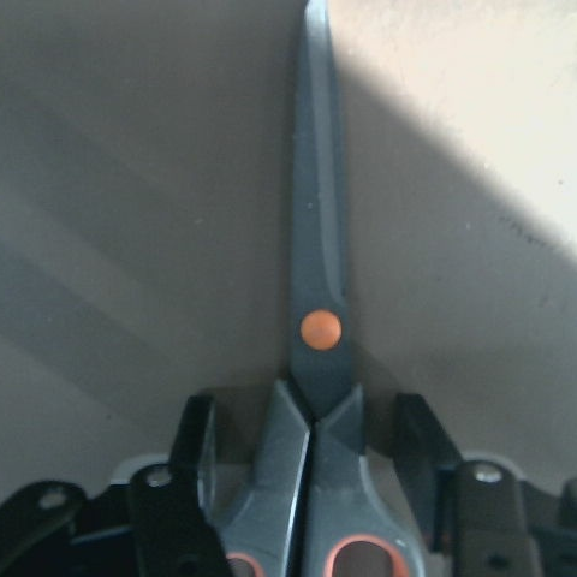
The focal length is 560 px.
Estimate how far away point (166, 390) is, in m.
0.15
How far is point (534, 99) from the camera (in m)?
0.14
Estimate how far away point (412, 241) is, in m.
0.14
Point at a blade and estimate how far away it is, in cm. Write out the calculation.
Pixel: (322, 375)
Endpoints: (292, 210), (344, 207)
Apparent span = sqrt((344 - 292)**2 + (210 - 207)**2) = 52 px
Physical span ~ 1.3 cm
Depth = focal length * physical span / apparent span = 560 * 1.3 / 52 = 14.0 cm
